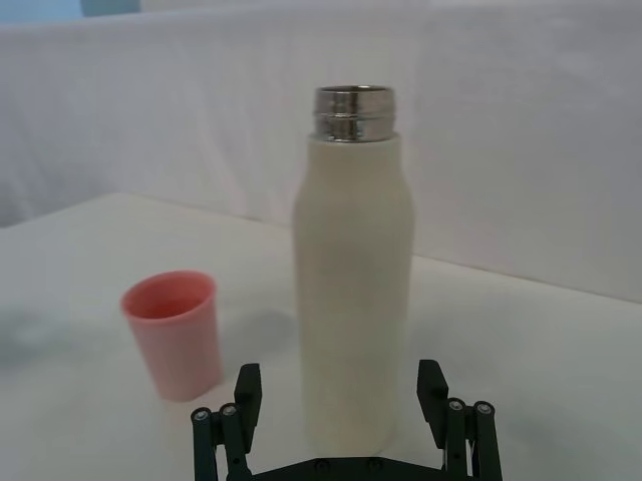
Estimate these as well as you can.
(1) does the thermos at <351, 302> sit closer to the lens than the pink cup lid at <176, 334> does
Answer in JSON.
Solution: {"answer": true}
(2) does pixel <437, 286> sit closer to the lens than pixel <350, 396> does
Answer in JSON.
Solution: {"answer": false}
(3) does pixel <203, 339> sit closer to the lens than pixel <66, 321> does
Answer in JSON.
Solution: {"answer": true}
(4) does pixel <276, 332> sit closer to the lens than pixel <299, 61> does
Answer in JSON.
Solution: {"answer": true}
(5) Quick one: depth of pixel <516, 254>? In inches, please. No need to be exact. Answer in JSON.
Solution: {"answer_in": 18}
